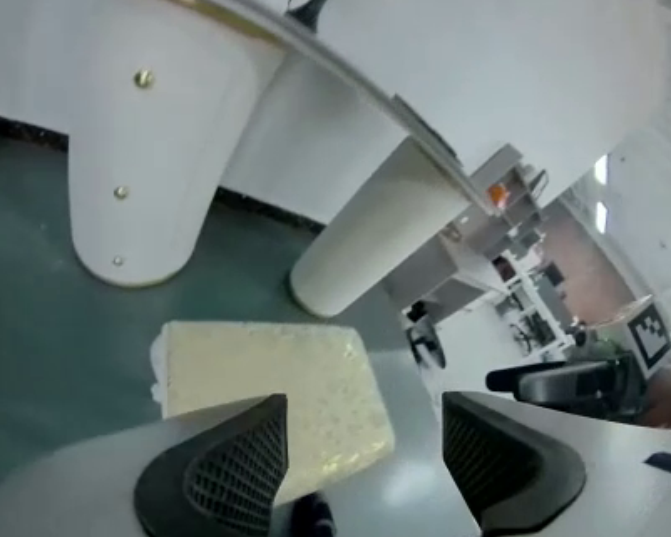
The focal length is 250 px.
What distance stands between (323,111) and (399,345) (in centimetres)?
103.9

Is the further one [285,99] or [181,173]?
[285,99]

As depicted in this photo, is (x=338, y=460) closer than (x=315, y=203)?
Yes

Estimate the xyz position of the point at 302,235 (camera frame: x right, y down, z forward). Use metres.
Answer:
(-0.162, -0.162, 1.214)

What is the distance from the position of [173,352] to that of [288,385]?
151mm

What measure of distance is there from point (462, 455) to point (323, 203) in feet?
3.722

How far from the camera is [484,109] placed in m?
0.893

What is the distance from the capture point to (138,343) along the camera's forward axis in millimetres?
539

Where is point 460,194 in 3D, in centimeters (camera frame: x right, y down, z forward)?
(31.3, -18.8, 57.9)

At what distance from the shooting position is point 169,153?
1.291 ft

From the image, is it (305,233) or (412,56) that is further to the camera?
(305,233)

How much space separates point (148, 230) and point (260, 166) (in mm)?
531

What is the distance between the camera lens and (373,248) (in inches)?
28.63

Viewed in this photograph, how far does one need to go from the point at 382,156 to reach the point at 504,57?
66.2 centimetres

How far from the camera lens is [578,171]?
4.183 ft

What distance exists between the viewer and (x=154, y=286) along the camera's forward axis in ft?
2.163

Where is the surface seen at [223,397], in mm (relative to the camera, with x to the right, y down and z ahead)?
(-133, 149, 266)

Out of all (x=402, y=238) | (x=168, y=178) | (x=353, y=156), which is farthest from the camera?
(x=353, y=156)

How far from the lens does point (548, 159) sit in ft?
3.816

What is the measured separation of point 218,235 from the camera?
3.008 ft

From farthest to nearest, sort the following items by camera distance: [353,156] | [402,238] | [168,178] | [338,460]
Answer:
1. [353,156]
2. [402,238]
3. [168,178]
4. [338,460]

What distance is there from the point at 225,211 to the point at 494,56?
4.115 ft

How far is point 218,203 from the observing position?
1011mm
